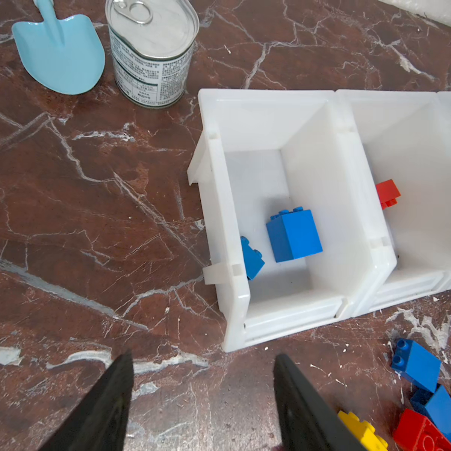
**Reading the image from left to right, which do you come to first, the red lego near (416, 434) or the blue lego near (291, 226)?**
The blue lego

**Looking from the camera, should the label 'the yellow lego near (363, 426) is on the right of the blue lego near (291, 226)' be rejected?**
No

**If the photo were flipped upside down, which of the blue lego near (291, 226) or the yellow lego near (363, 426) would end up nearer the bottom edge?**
The blue lego

